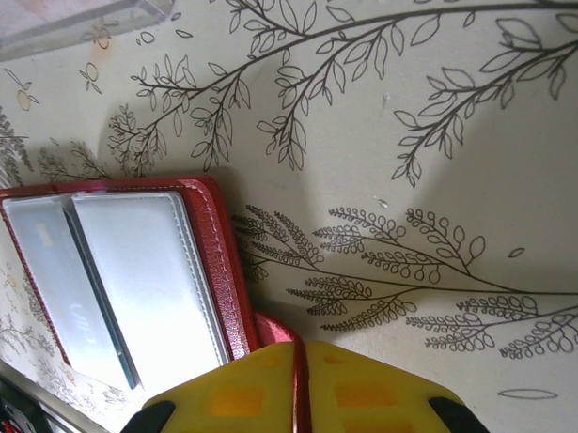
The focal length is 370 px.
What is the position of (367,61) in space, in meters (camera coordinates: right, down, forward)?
(0.015, -0.030, 0.071)

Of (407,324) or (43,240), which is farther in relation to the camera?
(43,240)

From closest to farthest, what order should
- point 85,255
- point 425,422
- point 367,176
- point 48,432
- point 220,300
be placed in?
1. point 425,422
2. point 367,176
3. point 220,300
4. point 85,255
5. point 48,432

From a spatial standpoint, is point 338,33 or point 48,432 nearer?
point 338,33

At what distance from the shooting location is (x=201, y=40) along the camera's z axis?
9.1 centimetres

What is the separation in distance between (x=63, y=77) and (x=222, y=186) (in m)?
0.07

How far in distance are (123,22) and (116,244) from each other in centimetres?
6.8

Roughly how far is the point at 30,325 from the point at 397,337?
0.855ft

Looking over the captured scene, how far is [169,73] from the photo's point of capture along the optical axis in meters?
0.10

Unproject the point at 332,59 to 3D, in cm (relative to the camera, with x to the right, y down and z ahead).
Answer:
(0.9, -3.2, 7.5)

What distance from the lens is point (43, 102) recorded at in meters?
0.14

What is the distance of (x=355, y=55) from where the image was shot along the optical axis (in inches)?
2.83

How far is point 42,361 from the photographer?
10.31 inches

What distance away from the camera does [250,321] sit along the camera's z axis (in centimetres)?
10.7

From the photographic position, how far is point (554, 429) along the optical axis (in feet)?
0.25

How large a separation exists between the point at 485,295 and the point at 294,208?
0.154ft

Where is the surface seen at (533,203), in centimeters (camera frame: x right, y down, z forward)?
(4.4, -0.2, 6.4)

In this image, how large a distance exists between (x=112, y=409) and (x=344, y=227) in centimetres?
21.2

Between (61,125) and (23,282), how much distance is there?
138 mm

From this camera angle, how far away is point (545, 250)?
65 millimetres

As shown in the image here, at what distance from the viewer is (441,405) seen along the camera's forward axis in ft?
0.20

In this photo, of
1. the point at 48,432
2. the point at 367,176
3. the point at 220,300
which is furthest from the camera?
the point at 48,432

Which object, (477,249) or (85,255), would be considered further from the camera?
(85,255)
